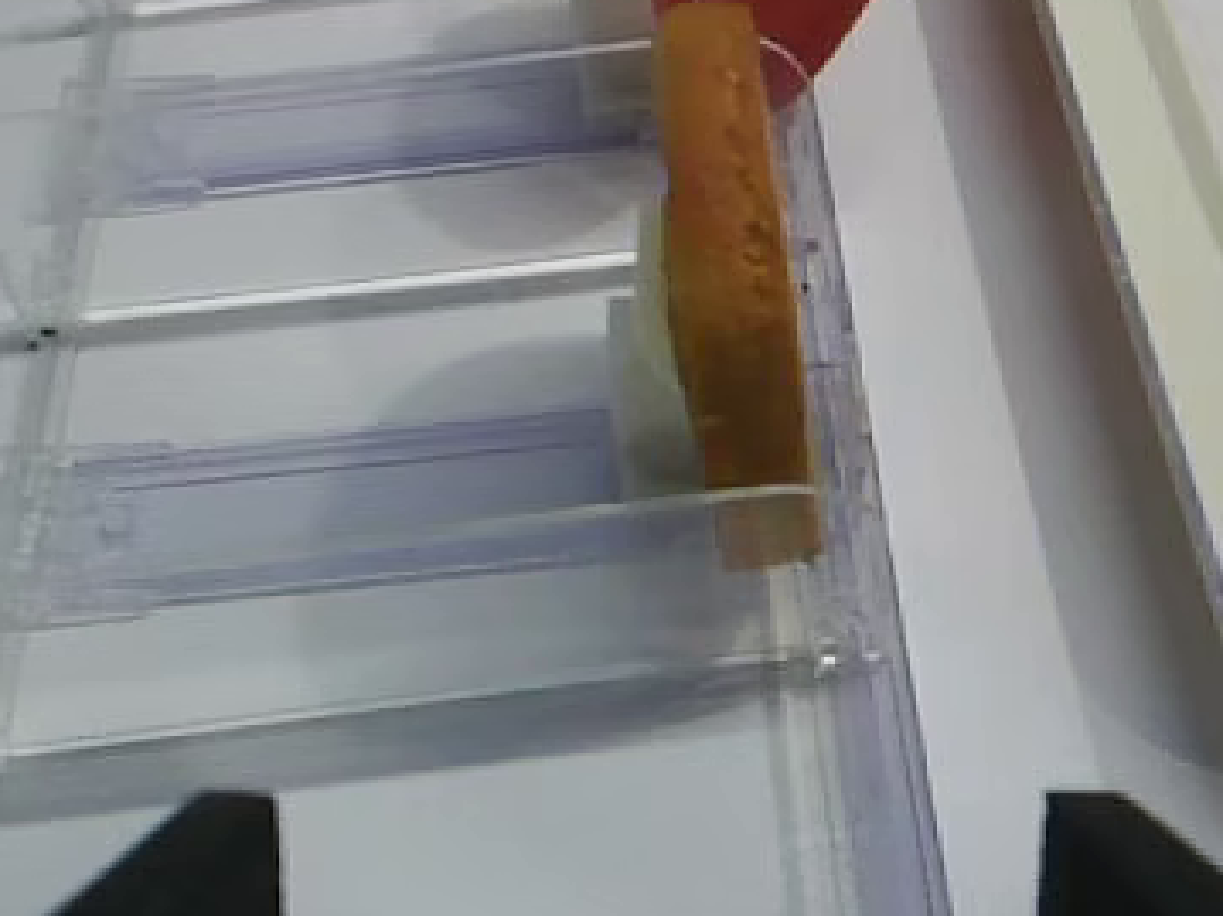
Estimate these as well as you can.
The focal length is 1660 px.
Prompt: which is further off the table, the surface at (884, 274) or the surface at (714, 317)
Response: The surface at (714, 317)

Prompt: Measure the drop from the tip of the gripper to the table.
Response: 161 mm

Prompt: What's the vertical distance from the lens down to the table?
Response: 277 mm

